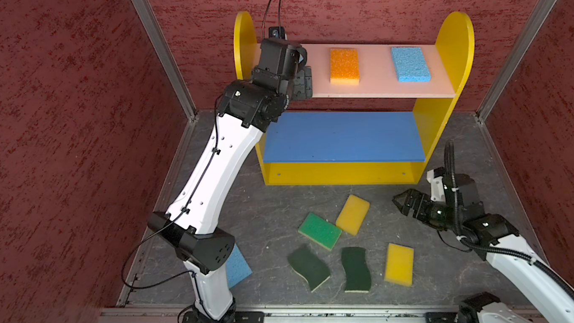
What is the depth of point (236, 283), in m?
0.826
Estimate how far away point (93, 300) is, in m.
0.759
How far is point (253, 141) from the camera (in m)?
0.489
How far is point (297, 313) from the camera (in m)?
0.794
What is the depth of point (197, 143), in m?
1.144
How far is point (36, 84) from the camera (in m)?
0.598
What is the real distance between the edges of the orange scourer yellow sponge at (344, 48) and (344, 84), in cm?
11.7
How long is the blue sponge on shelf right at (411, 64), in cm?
12.1
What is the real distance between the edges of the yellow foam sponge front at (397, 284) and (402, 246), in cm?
10.2
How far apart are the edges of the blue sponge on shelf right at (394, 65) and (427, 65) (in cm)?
8.3
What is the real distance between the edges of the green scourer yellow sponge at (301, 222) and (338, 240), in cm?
12.3
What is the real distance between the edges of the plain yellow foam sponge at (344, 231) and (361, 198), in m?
0.117
